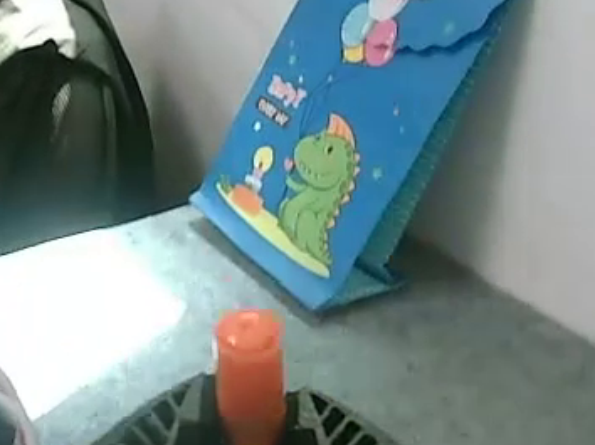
Operator: Does the camera see the blue gift bag near x=362, y=120 at a greater distance than the orange-capped pen near x=247, y=387?
Robot: yes
Operator: Which has the larger distance to the camera, the spot at x=189, y=78 or the spot at x=246, y=115?
Robot: the spot at x=189, y=78
Operator: Need the closer of the spot at x=39, y=232 and the spot at x=568, y=188 to the camera.
Robot: the spot at x=568, y=188
Operator: How far off is the spot at x=296, y=143 from whoever took this picture?
Robot: approx. 0.591 metres
Operator: Is it more than 1.2 metres from the camera to the spot at x=594, y=167?
Robot: no
Operator: Estimate the distance that separates the orange-capped pen near x=247, y=387 and the spot at x=39, y=232.
Robot: approx. 0.716 metres
Operator: What is the distance between the camera and the spot at x=325, y=360?
Robot: approx. 0.489 metres
